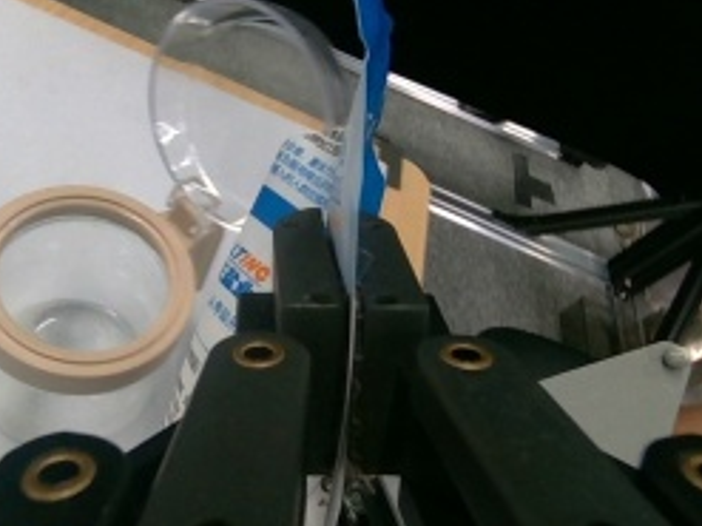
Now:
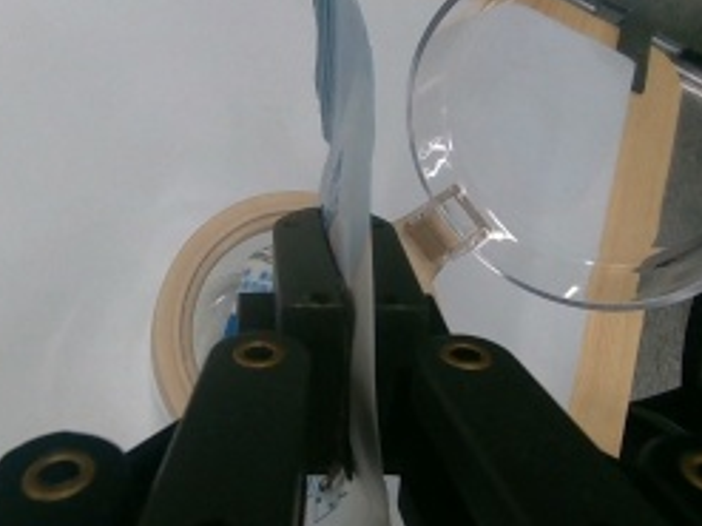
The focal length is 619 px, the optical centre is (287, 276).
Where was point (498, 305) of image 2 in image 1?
hidden
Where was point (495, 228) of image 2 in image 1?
[225, 202]
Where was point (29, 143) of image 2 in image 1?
out of view
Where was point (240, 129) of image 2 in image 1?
hidden
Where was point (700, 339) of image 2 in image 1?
hidden
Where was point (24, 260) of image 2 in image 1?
out of view
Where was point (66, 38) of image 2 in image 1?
out of view
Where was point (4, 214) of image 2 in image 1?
out of view
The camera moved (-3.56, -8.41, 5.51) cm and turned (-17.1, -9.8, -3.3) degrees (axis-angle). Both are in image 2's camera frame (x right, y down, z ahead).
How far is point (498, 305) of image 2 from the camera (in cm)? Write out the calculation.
Match in image 1: hidden, so can't triangulate
Estimated depth ≈ 28.5 cm
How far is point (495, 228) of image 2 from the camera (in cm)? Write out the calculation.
Match in image 1: (225, 202)
Lens distortion: small
Corrected for the turn = (225, 202) rotated by (17.1, 9.8, 3.3) degrees = (342, 1)
Disparity in y = 1 - 228 = -227 px
Pixels from centre = 1 - 276 = -275 px
Depth = (focal length * move down - pixels from centre * move ahead) / disparity = (619 * (-8.41) - (-275) * 5.51) / (-227) = (-5205.79 - (-1515.25)) / (-227) = -3690.54 / (-227) = 16.3 cm
